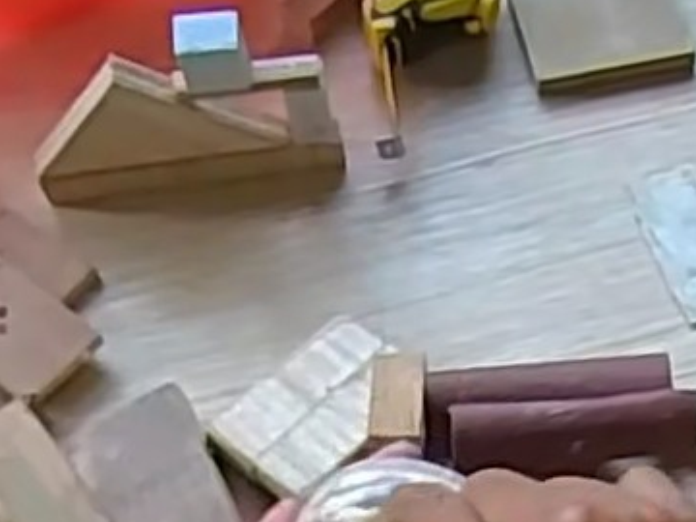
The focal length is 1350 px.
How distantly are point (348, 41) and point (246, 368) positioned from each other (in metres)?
0.179

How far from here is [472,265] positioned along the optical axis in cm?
60.9

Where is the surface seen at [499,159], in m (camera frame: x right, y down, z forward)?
(0.072, -0.048, 0.639)

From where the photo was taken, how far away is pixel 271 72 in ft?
1.951

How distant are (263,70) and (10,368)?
0.163 meters

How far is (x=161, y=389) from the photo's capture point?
1.885 feet

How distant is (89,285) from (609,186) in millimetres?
238

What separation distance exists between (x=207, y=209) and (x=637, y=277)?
0.201 metres

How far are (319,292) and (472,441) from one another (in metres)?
0.126

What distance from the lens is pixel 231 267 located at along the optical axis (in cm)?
62.4

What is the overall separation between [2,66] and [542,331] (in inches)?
11.83

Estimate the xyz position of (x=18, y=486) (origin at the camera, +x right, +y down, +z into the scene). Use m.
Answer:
(-0.127, 0.088, 0.548)

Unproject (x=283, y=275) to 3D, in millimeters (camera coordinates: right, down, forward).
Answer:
(-28, 7, 618)

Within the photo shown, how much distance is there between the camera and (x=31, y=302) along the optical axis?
59.9 cm

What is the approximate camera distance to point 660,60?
0.652 m

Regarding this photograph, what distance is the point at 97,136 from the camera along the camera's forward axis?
608mm

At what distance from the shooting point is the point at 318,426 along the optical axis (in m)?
0.549

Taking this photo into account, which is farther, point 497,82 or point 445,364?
point 497,82

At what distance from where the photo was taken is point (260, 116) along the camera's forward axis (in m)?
0.617
